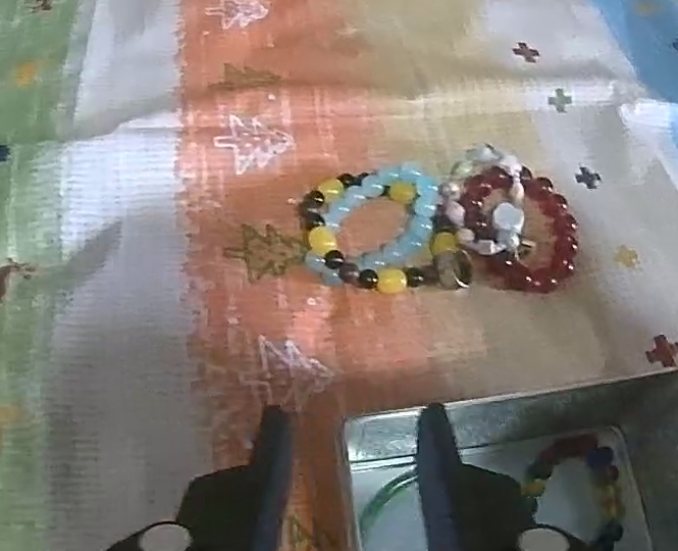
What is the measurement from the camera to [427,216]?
12.95 inches

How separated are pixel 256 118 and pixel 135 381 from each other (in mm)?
166

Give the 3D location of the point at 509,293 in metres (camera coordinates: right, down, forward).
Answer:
(0.088, 0.009, 0.314)

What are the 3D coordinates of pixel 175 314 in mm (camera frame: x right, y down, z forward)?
(-77, 18, 288)

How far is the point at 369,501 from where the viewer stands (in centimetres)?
25.0

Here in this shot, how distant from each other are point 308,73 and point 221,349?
0.631 ft

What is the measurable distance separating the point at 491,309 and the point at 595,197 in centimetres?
10.5

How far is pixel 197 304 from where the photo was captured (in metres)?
0.293

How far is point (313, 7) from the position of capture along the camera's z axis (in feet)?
1.364

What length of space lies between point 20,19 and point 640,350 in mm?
463

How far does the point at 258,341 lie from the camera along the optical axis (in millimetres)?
287

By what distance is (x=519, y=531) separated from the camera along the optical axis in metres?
0.080

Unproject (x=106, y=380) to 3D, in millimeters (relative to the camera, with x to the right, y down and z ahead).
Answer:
(-105, 47, 267)

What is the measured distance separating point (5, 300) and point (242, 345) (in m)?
0.126

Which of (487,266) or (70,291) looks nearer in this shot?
(70,291)

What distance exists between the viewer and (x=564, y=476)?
261mm

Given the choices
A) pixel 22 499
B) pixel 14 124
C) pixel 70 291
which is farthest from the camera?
pixel 14 124

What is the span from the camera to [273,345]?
288 millimetres

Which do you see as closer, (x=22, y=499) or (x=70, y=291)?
(x=22, y=499)

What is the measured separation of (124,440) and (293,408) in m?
0.076

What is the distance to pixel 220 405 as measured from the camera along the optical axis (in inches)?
10.46

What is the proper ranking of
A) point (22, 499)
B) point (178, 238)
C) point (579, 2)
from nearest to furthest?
point (22, 499) < point (178, 238) < point (579, 2)

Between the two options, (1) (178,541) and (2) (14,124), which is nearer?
(1) (178,541)
